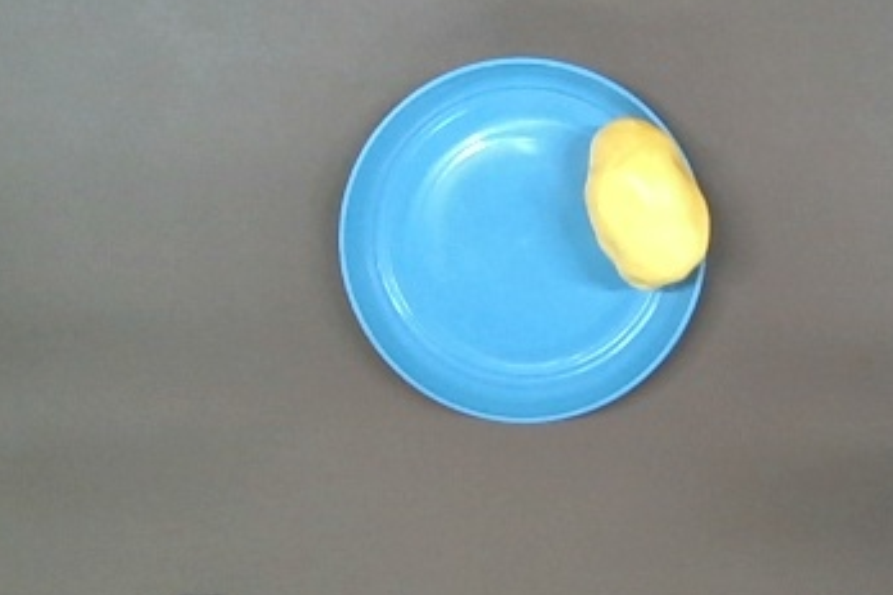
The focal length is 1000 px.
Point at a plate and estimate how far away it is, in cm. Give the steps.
Pixel: (481, 285)
Endpoints: (467, 68), (561, 420)
Size in pixels = √((561 − 467)² + (420 − 68)²) = 364 px
Physical size ≈ 20.1 cm
Depth = focal length × physical size / size in pixels = 1000 × 20.1 / 364 = 55.2 cm
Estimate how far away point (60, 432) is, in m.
0.578
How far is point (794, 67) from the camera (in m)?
0.551
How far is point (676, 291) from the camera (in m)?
0.550
